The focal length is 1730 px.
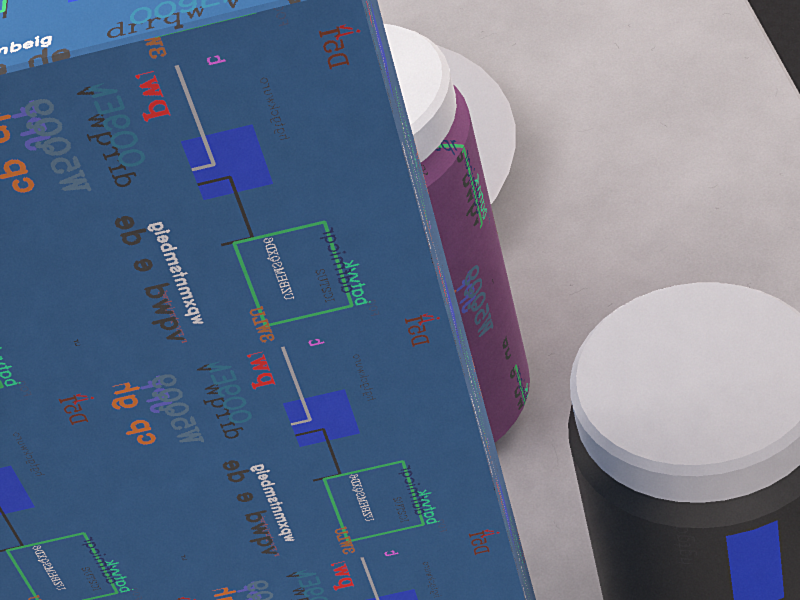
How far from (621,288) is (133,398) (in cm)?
32.8

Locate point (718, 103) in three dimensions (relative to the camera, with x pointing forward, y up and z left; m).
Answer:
(0.712, 0.081, -0.131)

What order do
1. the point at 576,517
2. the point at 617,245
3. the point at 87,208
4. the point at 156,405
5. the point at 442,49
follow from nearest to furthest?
the point at 87,208 < the point at 156,405 < the point at 576,517 < the point at 617,245 < the point at 442,49

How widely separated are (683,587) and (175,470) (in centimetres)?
16.5

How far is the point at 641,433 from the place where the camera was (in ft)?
1.472

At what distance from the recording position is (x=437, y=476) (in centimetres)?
38.2

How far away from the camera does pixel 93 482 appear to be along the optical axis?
0.371 m

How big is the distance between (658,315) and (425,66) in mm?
111

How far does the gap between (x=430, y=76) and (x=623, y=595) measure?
0.539ft

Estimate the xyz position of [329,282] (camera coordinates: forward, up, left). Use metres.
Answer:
(0.338, 0.003, 0.014)

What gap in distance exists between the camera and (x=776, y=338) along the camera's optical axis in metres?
0.462

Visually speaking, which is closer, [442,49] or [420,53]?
[420,53]

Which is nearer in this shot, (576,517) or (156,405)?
(156,405)

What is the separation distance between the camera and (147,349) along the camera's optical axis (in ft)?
1.132

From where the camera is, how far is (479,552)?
0.403 meters

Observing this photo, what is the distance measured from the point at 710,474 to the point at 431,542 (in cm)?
8.2

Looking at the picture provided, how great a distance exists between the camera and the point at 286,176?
31.8 centimetres

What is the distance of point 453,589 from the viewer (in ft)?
1.350

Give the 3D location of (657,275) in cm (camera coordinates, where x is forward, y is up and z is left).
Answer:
(65.1, 0.9, -9.7)

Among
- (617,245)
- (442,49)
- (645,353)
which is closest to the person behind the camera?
(645,353)

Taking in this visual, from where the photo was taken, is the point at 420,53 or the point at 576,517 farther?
the point at 576,517

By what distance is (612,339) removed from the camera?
18.65 inches

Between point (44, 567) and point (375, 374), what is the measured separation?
9.3 cm
